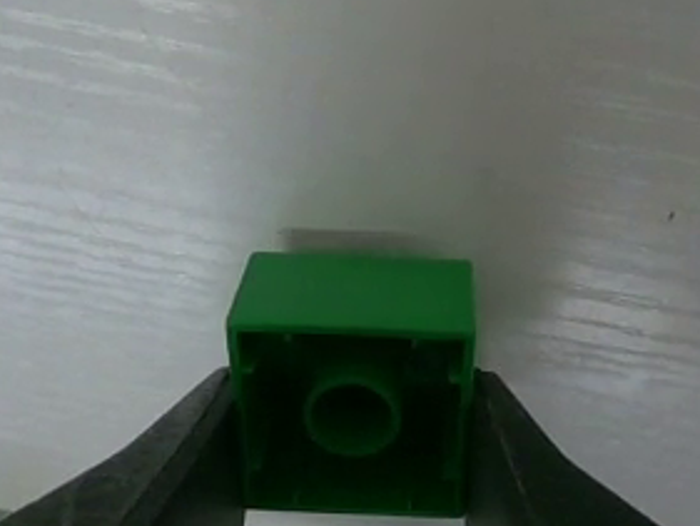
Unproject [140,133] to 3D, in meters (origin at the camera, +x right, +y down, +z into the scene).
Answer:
(-0.029, -0.018, 0.139)

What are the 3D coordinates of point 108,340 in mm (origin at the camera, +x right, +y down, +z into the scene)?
(-38, 12, 156)

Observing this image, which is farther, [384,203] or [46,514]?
[384,203]

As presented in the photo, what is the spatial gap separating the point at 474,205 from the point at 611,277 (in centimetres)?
2.4

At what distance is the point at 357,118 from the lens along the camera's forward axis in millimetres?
136

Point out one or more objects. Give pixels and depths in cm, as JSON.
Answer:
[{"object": "green brick", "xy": [350, 387], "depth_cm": 13.4}]

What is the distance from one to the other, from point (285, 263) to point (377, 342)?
0.02m

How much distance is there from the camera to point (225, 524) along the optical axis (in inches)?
4.94

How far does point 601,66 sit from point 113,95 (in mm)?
67

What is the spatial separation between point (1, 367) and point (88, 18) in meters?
0.06

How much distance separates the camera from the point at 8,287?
15.3cm

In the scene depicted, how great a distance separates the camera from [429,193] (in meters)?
0.14

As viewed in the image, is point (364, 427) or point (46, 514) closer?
point (46, 514)

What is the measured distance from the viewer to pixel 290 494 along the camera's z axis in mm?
137

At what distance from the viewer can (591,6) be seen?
0.414 feet

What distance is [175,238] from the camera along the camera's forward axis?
147 millimetres

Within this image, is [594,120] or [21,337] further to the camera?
[21,337]

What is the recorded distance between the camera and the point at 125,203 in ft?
0.47
